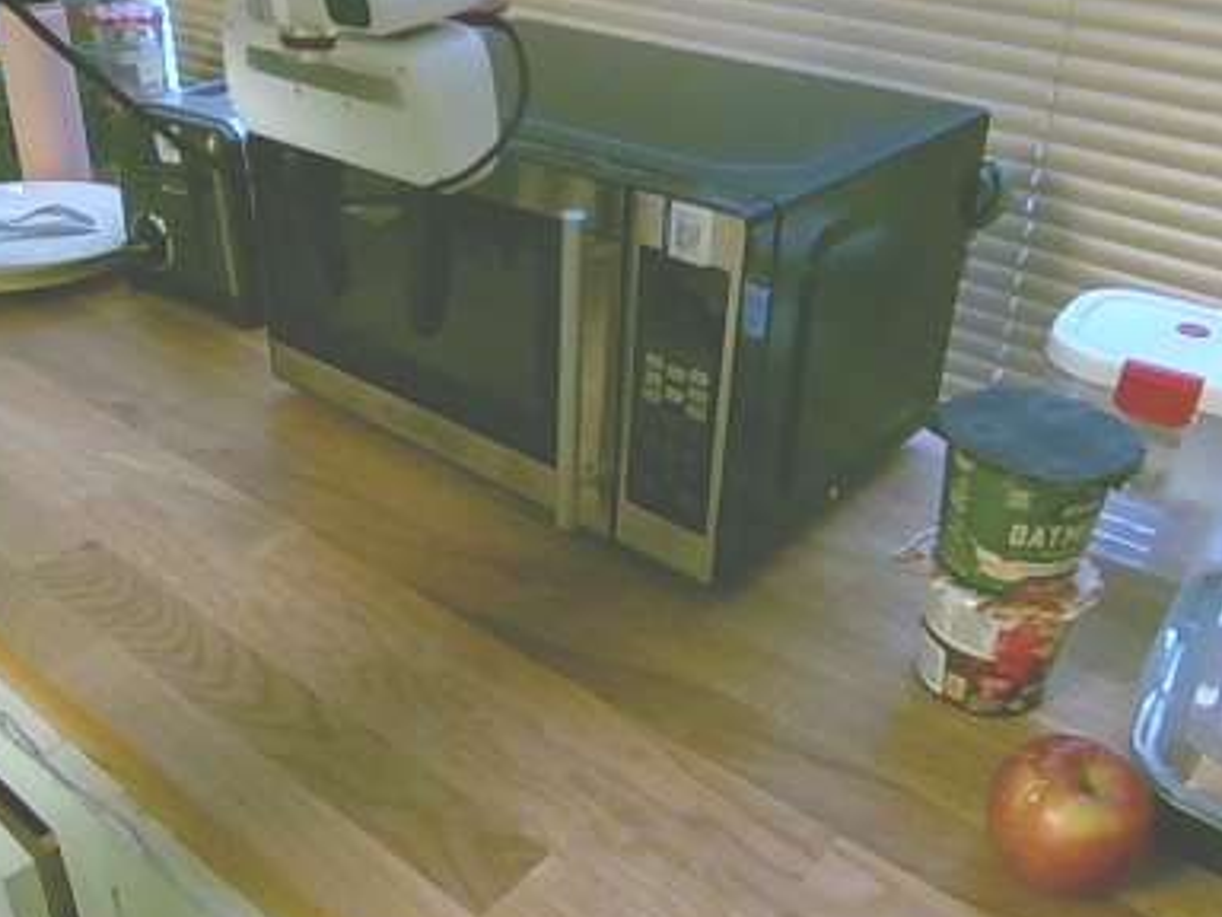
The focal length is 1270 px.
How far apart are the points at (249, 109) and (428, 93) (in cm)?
17.7
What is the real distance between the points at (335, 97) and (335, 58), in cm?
2.0
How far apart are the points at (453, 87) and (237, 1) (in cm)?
17.0
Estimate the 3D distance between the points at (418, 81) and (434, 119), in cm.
1.9
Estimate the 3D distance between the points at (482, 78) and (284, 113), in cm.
14.4
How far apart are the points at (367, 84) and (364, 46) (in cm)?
3.4
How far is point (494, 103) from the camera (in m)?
0.616
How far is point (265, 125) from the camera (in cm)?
72.0
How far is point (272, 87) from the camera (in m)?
0.697
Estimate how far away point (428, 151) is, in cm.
61.5
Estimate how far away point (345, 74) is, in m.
0.645
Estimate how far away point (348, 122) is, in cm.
65.6
